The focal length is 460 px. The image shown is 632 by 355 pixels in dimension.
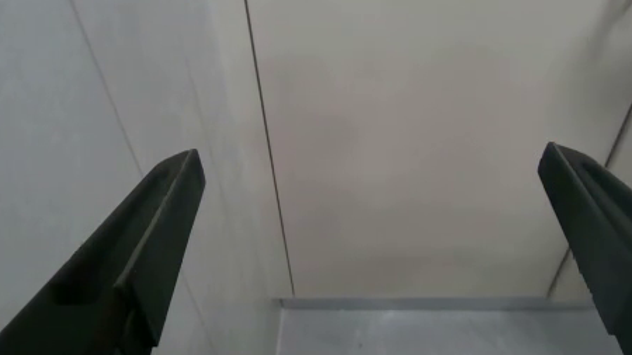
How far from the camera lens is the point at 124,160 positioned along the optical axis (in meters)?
0.251

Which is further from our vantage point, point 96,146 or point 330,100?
point 330,100

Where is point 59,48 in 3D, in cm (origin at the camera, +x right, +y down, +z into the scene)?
(-10.7, -5.4, 19.6)

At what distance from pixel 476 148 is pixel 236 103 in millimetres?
269

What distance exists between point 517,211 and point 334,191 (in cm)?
23.8

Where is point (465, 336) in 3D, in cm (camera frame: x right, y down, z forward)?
(25.8, 27.3, 76.8)

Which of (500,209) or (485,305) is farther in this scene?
(485,305)

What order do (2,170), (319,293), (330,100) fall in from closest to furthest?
(2,170) < (330,100) < (319,293)

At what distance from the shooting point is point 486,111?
0.476 m

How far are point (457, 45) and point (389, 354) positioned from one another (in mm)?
537

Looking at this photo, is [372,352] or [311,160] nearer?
[311,160]

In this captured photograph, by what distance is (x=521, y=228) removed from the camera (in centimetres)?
59.5

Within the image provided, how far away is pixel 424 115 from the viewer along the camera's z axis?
48.1cm

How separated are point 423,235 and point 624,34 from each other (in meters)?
0.323

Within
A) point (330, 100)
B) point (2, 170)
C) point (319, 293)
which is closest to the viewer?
point (2, 170)

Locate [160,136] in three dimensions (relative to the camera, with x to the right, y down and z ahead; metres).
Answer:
(-0.099, -0.026, 0.297)

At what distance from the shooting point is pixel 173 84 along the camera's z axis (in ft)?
1.029

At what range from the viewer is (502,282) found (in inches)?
26.79

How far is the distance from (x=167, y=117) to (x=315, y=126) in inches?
8.27

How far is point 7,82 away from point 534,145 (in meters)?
0.491

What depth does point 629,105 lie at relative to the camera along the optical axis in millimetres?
468

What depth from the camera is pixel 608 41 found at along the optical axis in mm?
422

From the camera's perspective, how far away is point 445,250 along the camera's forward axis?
2.064ft
